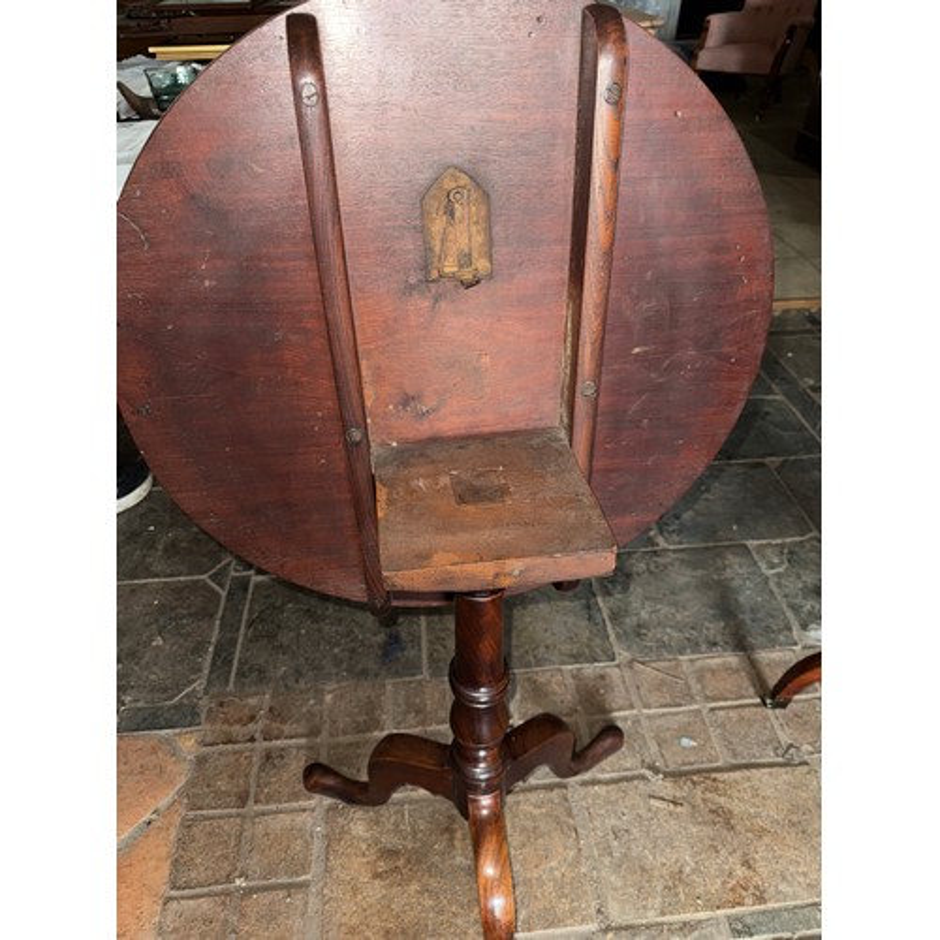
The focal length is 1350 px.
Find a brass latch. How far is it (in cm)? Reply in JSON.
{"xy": [457, 230], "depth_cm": 141.6}
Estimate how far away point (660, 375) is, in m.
1.564
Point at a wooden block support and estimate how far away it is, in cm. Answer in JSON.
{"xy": [487, 514], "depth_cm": 141.0}
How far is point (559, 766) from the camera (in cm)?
182.0
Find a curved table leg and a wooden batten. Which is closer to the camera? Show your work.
Curved table leg: pixel (388, 773), depth ≈ 176.5 cm
Wooden batten: pixel (333, 279), depth ≈ 139.5 cm
Compare the depths: 139.5 < 176.5
Answer: wooden batten
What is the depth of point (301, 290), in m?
1.436
